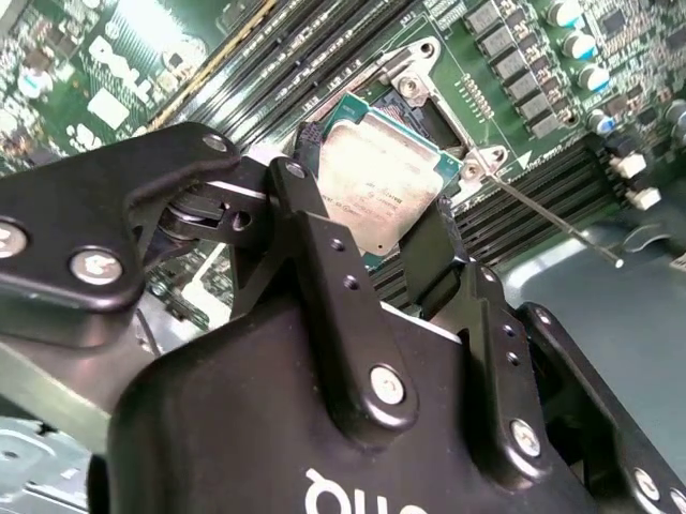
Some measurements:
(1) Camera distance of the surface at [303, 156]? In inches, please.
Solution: 5.1 inches
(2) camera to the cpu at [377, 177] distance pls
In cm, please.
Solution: 14.7 centimeters
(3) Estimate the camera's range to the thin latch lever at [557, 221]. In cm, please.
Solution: 15.3 centimeters
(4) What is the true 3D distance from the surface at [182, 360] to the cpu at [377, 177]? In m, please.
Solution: 0.102 meters
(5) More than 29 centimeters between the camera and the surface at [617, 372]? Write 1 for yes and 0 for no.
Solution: 0
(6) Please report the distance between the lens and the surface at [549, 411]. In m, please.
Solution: 0.108 meters
